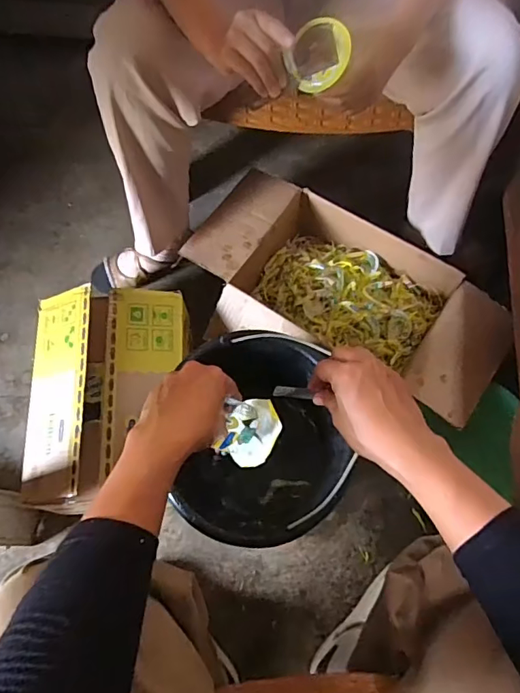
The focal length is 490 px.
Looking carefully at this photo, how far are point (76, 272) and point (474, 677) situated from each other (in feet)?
2.968

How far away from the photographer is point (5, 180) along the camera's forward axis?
104.7cm

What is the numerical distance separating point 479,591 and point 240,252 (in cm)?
62.7

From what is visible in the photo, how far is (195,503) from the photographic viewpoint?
74.1cm

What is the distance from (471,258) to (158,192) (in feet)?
2.018

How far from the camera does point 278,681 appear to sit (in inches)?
19.36

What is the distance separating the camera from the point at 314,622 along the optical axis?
0.757m

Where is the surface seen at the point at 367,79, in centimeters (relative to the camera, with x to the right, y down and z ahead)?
(11.6, -28.8, 53.0)

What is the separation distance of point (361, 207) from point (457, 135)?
0.478m

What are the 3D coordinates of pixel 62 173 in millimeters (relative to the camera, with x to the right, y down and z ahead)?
(-432, -377, 1070)

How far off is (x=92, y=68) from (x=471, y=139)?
51.2 cm

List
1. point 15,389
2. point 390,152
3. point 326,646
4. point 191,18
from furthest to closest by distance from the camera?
point 390,152, point 15,389, point 326,646, point 191,18

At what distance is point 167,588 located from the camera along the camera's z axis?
0.426 metres

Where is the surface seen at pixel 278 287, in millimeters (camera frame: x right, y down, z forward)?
(35, -110, 917)

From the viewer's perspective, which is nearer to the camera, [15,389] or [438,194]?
[438,194]

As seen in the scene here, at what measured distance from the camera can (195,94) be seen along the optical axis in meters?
0.678

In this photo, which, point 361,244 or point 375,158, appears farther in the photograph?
point 375,158

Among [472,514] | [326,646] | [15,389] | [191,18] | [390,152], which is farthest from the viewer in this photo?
[390,152]

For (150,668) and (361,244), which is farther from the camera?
(361,244)

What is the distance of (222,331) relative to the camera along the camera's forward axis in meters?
0.852

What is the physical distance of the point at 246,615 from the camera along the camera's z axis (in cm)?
76.8

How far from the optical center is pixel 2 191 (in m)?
1.047

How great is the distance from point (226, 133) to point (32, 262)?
0.497 metres
